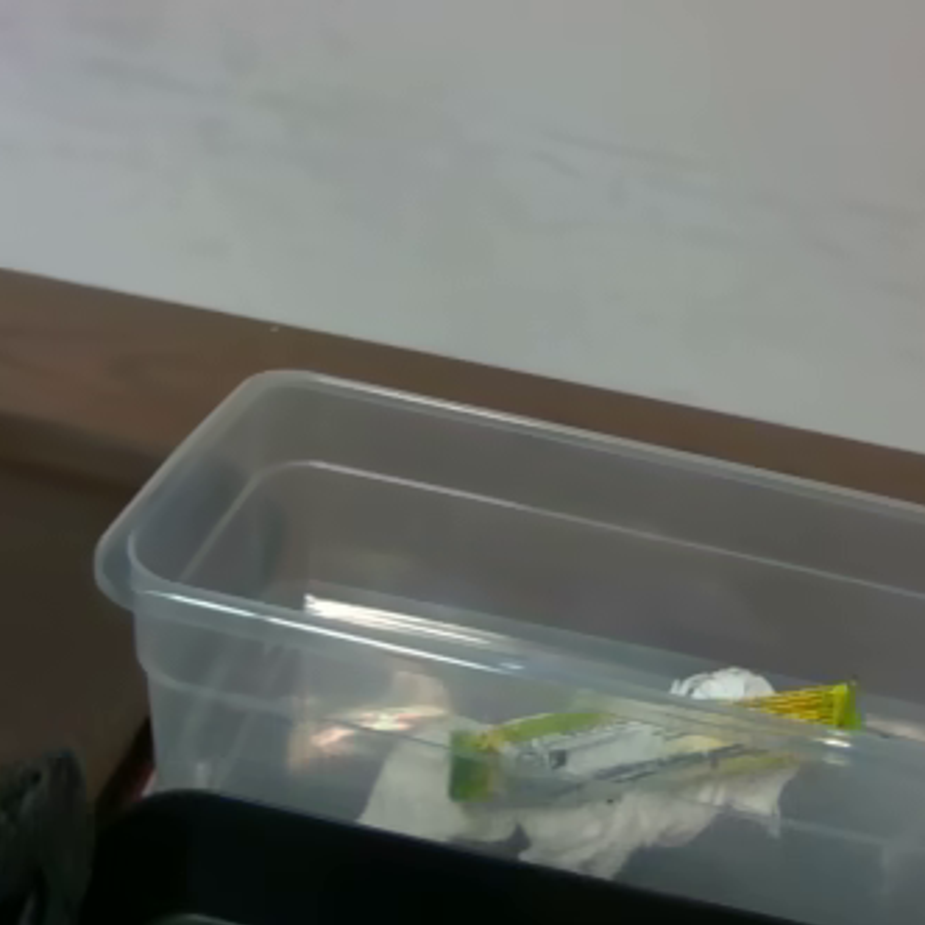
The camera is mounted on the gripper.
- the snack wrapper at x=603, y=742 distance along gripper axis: 4.5 in
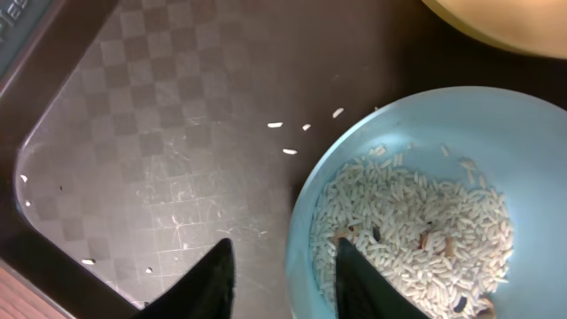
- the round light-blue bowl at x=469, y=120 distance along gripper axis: 1.3 in
